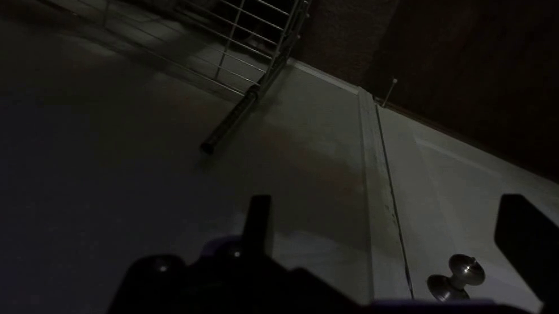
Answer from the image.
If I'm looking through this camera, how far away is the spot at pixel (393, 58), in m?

1.452 meters

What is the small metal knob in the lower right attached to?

A pale door or panel

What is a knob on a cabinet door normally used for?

It is gripped to pull the door open or push it shut.

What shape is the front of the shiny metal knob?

Round

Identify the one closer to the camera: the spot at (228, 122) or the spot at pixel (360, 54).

the spot at (228, 122)

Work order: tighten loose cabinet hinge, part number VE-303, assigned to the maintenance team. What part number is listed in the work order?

The part number listed is VE-303.

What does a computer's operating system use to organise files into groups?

Folders, also called directories

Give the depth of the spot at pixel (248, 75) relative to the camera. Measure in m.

1.139 meters

